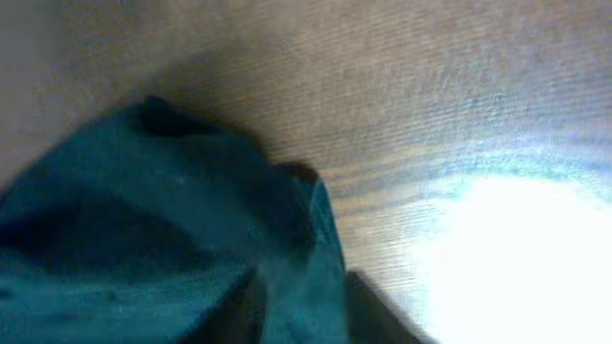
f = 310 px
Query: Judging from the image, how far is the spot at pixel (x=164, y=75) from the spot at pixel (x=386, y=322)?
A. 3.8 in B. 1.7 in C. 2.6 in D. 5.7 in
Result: D
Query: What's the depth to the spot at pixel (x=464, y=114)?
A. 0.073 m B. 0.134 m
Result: B
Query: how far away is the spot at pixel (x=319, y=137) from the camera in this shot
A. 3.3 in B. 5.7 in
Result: B
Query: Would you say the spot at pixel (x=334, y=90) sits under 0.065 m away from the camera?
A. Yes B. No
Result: B
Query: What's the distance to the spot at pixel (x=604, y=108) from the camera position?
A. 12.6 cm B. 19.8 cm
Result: A
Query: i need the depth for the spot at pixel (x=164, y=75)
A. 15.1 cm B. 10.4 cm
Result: A
